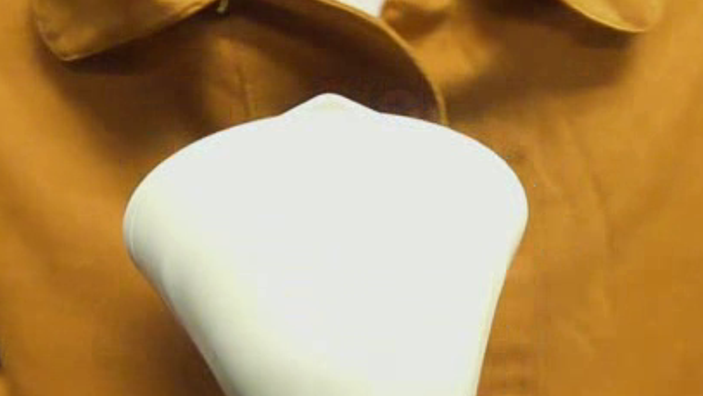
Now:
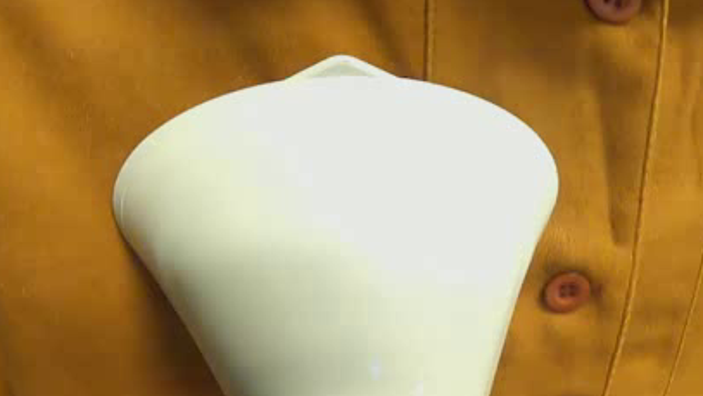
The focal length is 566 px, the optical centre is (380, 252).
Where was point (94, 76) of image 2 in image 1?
[50, 205]
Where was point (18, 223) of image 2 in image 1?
[13, 295]
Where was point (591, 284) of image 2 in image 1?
hidden
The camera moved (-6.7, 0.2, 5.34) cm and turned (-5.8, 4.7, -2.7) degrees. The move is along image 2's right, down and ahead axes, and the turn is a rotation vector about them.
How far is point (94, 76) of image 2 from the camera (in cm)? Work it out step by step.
Same point in image 1: (50, 205)
Lens distortion: too large to triangulate
Depth by eye ≈ 11.2 cm
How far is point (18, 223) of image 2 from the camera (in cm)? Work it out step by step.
Same point in image 1: (13, 295)
Lens distortion: too large to triangulate
Depth by eye ≈ 12.1 cm
